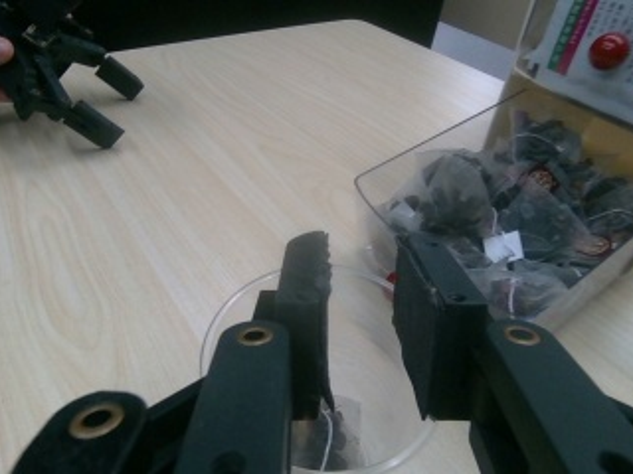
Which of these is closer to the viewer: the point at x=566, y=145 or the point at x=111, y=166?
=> point at x=566, y=145
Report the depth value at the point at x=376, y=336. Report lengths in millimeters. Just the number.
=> 240
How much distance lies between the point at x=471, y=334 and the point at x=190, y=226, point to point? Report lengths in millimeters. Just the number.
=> 252
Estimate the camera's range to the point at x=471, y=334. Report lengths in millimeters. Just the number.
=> 74
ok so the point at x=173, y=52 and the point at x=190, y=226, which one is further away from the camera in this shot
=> point at x=173, y=52
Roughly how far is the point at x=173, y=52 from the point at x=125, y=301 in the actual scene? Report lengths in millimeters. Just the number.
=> 394
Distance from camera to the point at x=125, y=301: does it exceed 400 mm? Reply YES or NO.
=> NO
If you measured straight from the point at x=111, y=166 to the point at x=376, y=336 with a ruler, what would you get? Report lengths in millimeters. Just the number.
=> 248
